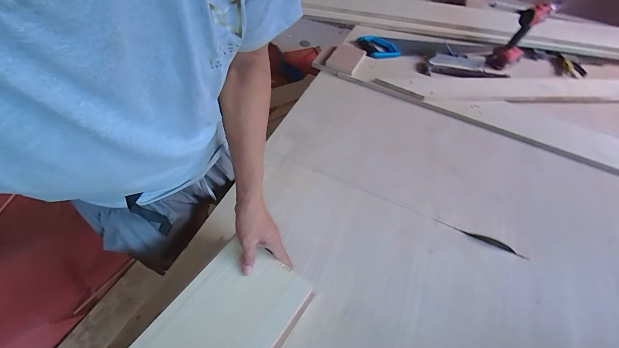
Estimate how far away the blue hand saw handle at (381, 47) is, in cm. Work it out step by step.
Endpoints: (356, 39), (401, 54)
Real size ≈ 18.8 cm
Apparent size = √((401 - 356)² + (54 - 39)²) = 47 px
Focal length ≈ 270 px
Distance from the camera = focal length · real size / apparent size = 270 · 18.8 / 47 = 108.0 cm
